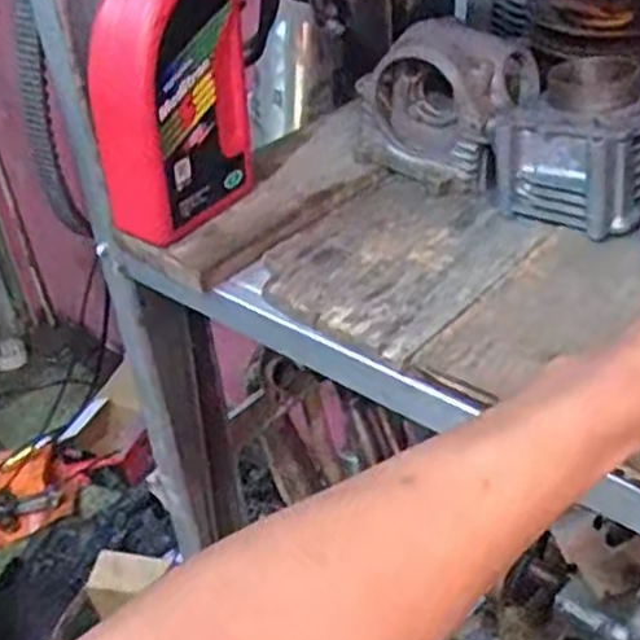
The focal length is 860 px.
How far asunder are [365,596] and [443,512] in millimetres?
44

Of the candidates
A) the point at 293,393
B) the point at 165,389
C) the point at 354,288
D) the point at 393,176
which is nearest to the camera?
the point at 354,288

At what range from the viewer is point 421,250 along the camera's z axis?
0.620 meters

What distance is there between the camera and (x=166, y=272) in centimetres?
62.5

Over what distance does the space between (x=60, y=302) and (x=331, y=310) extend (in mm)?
1740

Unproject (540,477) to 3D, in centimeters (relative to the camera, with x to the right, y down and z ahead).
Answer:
(8.4, 6.0, 33.1)

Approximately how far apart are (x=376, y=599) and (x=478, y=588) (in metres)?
0.048

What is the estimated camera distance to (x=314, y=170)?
2.316 feet

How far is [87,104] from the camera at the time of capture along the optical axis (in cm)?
58.5

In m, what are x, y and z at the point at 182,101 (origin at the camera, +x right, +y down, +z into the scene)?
(-0.092, -0.145, 0.568)

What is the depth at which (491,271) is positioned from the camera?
59.0 cm

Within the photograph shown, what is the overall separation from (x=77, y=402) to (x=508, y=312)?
5.020ft

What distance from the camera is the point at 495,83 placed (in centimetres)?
64.5

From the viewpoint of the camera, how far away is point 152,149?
1.859ft

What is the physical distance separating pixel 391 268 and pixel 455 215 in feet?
0.278

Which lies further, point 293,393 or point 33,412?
point 33,412

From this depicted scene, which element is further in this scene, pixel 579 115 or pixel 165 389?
pixel 165 389

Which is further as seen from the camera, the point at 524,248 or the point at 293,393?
the point at 293,393

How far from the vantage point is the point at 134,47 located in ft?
1.754

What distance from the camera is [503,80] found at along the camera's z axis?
64.8 cm

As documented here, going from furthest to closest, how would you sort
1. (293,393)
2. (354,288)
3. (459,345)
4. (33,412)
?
(33,412)
(293,393)
(354,288)
(459,345)

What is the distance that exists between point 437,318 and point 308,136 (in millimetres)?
263

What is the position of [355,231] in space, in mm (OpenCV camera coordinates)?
(26, -66, 641)
